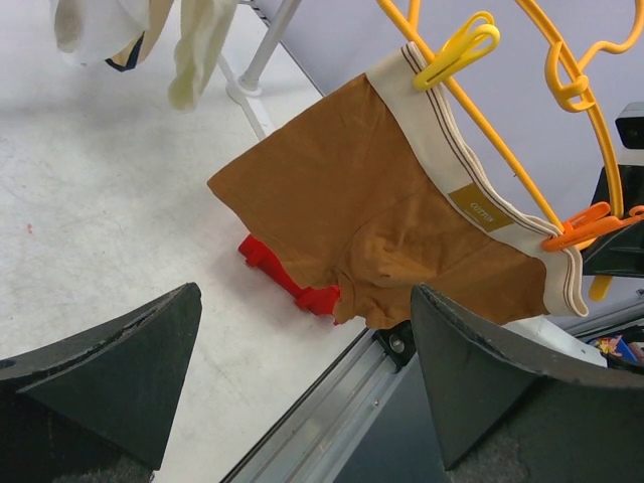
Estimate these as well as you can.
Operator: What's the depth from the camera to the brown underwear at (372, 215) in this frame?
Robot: 13.3in
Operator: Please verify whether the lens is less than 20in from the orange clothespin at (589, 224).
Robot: Yep
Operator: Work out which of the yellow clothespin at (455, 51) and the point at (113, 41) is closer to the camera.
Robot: The yellow clothespin at (455, 51)
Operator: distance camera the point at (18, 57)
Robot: 19.3in
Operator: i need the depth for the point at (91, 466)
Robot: 3.1in
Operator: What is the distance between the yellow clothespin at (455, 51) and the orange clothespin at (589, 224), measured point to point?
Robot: 7.4in
